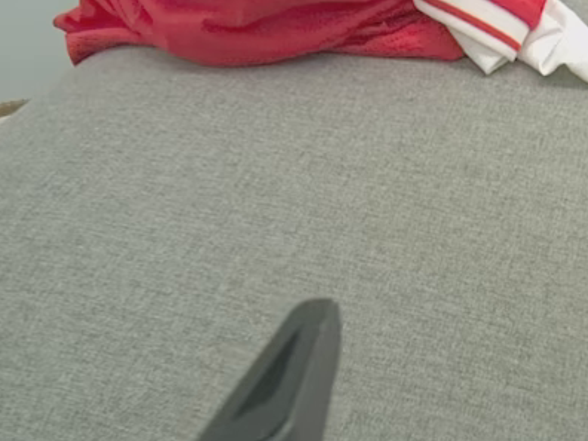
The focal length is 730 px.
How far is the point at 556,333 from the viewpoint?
0.215m

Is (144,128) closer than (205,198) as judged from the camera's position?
No

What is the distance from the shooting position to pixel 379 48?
1.093 ft

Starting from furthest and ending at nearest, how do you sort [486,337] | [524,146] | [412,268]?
[524,146]
[412,268]
[486,337]

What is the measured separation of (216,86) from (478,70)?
0.115m

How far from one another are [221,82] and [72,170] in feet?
0.246

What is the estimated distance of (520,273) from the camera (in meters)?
0.233

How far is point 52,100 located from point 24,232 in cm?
10.1

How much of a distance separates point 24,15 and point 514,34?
623 millimetres

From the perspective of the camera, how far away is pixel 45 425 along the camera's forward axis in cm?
23.2

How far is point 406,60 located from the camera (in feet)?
1.095

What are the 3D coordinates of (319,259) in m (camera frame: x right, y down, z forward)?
(0.009, 0.013, 0.250)

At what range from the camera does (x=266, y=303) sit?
0.790 ft

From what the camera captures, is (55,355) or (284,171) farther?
(284,171)

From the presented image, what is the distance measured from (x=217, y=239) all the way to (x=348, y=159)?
0.059 meters

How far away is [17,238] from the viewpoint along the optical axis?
28.3 centimetres

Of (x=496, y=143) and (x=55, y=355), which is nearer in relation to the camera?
(x=55, y=355)

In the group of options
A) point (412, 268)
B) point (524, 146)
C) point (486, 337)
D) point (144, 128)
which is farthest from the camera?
point (144, 128)

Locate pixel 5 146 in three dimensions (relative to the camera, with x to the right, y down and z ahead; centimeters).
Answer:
(-11.6, -3.0, 33.6)

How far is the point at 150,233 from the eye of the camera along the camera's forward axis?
27.2 cm

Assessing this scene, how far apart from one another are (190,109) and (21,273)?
99mm

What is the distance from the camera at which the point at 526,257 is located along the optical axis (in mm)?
237

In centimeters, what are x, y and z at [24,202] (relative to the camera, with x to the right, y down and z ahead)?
(-9.7, -0.6, 29.8)
